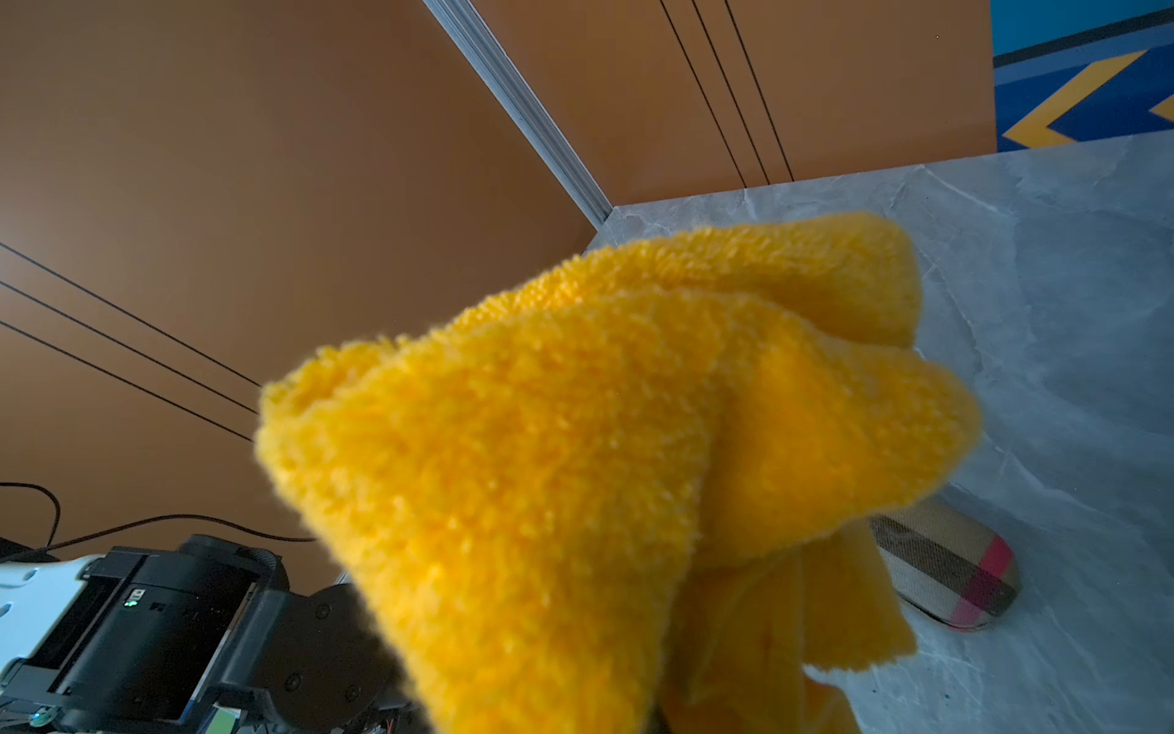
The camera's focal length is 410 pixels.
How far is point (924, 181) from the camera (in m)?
0.423
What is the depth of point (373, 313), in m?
0.698
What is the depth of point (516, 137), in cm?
77.9
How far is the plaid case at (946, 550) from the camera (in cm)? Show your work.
Physical size ~ 5.9 cm
Edge pixels: (912, 604), (968, 517)
Size in the image = sqrt((968 - 912)**2 + (604 - 517)**2) = 103 px
Depth = focal length * physical size / size in the image = 410 * 5.9 / 103 = 23.5 cm
